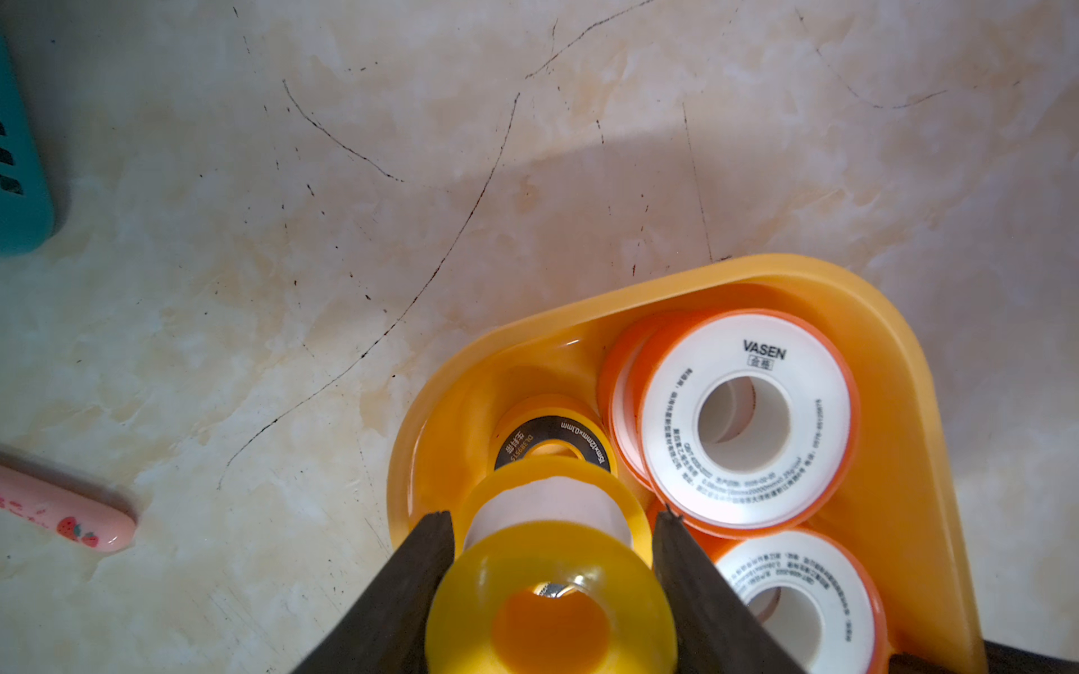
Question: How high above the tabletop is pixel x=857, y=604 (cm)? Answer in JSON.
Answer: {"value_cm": 4.5}

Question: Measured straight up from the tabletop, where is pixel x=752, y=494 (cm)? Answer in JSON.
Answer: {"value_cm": 4.5}

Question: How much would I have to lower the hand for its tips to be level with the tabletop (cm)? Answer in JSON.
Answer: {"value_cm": 7.4}

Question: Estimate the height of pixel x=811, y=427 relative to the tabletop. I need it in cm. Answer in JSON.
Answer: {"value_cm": 4.7}

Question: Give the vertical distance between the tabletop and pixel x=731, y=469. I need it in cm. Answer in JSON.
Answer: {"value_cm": 4.5}

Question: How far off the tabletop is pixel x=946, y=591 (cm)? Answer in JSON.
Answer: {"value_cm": 4.9}

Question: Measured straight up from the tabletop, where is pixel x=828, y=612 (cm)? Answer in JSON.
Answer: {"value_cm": 4.3}

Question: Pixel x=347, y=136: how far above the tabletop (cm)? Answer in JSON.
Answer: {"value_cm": 0.0}

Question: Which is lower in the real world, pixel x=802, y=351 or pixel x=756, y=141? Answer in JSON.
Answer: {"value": "pixel x=756, y=141"}

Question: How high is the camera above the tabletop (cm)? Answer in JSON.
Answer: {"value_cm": 16.6}

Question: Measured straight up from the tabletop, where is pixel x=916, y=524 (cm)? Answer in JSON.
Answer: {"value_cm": 4.3}

